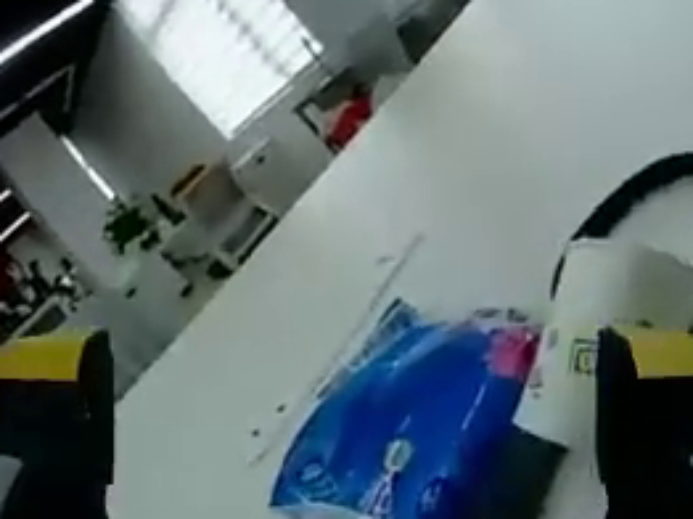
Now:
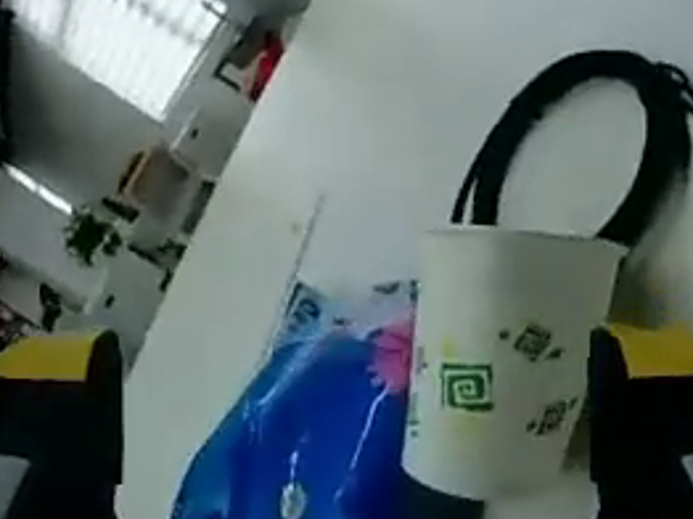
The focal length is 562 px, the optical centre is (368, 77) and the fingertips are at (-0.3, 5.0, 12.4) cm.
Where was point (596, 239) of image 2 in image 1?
out of view
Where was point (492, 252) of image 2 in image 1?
[632, 262]
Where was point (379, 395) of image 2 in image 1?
[490, 377]
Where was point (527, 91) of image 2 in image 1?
[637, 177]
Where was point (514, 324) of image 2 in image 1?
[631, 317]
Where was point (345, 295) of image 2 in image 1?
[438, 316]
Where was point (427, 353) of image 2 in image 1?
[559, 333]
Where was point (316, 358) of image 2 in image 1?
[442, 341]
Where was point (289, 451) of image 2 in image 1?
[402, 414]
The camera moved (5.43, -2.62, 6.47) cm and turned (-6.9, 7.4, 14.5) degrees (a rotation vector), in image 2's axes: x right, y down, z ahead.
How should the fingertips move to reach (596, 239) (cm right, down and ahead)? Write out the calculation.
Match in image 1: out of view, so can't triangulate
Depth ≈ 15.9 cm
Right of the camera ≈ 7.1 cm
Down from the camera ≈ 5.0 cm
Offset = (right, down, depth) − fingertips = (7.1, 5.0, 15.9) − (-0.3, 5.0, 12.4) = (7.4, 0.0, 3.5) cm
Would the fingertips close on that exact spot? no
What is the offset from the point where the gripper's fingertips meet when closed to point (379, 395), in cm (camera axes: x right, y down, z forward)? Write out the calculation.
Match in image 1: (490, 377)
Lens distortion: noticeable, but triangulation still works here
Without the rotation = (490, 377) rotated by (6.9, -7.4, -14.5) degrees = (469, 262)
Disparity in y = 262 − 395 = -133 px
Pixels from centre = 262 − 77 = 185 px
Depth = (focal length × move down − pixels from centre × move ahead) / disparity = (562 × (-2.62) − 185 × 6.47) / (-133) = (-1472.44 − 1196.95) / (-133) = -2669.39 / (-133) = 20.1 cm
Right of the camera ≈ 0.5 cm
Down from the camera ≈ 12.8 cm
Offset = (right, down, depth) − fingertips = (0.5, 12.8, 20.1) − (-0.3, 5.0, 12.4) = (0.8, 7.8, 7.7) cm
Would the fingertips close on that exact spot? no
